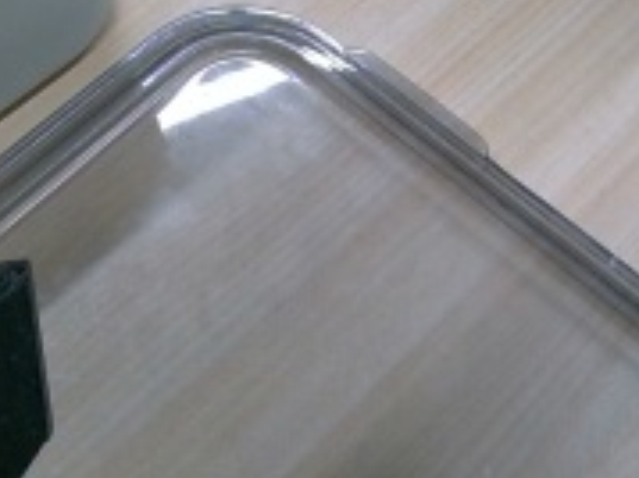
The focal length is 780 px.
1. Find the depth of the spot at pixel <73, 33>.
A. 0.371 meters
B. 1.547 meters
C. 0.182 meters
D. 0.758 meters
C
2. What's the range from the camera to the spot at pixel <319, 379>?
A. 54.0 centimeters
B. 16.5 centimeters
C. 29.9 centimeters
B
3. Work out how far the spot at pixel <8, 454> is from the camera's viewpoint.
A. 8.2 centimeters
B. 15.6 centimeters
A
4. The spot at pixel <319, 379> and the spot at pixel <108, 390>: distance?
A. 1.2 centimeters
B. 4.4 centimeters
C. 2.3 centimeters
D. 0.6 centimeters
B
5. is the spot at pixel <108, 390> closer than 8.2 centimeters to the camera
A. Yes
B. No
B
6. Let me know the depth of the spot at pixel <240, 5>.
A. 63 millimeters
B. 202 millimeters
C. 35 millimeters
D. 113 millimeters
B
